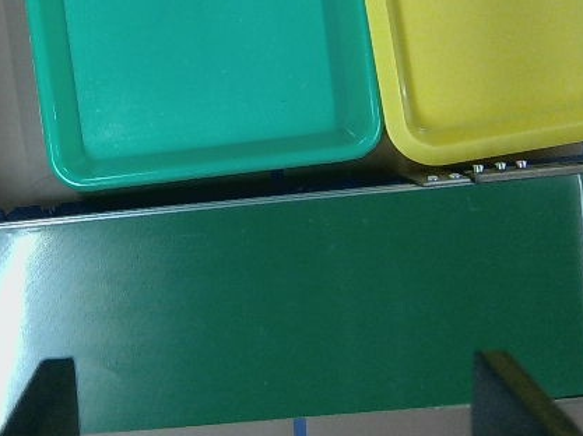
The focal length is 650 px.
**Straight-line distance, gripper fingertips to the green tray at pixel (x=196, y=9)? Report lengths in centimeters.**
37.3 cm

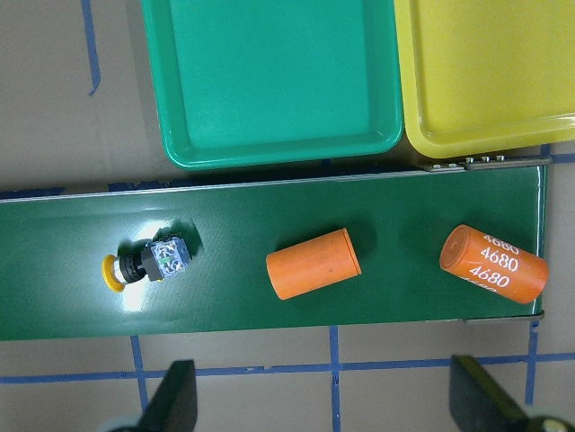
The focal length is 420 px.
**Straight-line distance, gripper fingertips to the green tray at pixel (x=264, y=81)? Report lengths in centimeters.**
34.9 cm

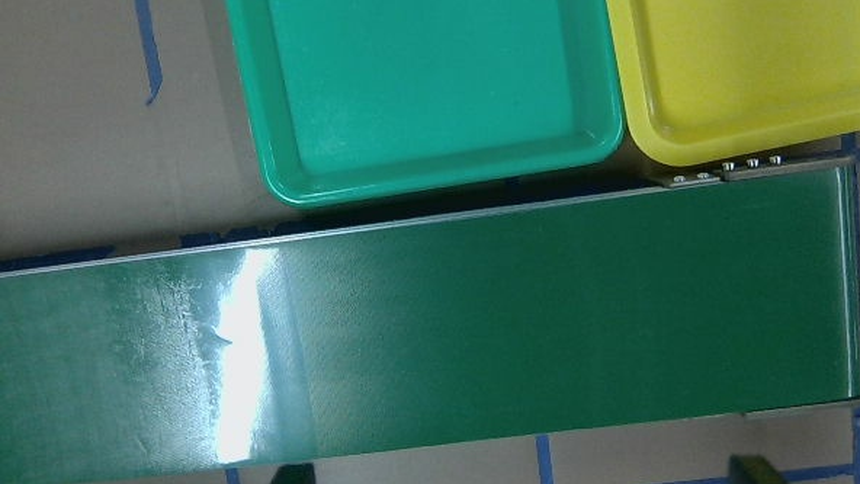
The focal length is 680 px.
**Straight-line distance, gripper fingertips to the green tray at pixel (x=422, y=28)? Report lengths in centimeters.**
36.8 cm

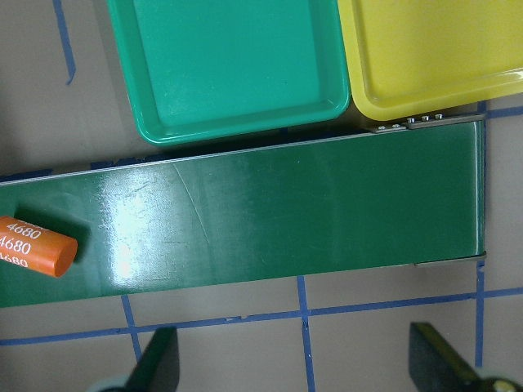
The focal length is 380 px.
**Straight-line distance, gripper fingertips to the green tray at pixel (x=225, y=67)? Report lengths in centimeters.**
35.9 cm

